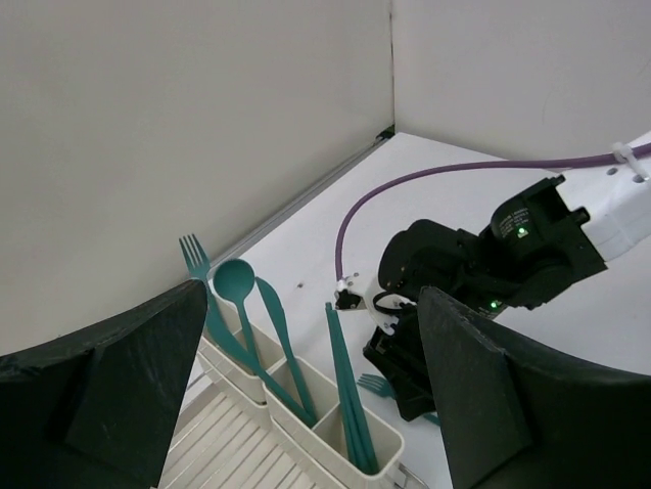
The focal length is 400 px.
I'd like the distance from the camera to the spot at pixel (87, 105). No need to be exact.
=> 50 centimeters
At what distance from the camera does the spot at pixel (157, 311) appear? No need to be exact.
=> 11 centimeters
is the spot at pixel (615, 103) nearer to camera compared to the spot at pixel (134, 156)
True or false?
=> false
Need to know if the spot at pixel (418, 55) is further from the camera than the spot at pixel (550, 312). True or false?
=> true
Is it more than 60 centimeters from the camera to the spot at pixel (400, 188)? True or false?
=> true
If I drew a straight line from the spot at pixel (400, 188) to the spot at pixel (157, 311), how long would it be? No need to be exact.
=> 77 centimeters
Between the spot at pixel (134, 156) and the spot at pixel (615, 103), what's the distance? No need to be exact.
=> 79 centimeters
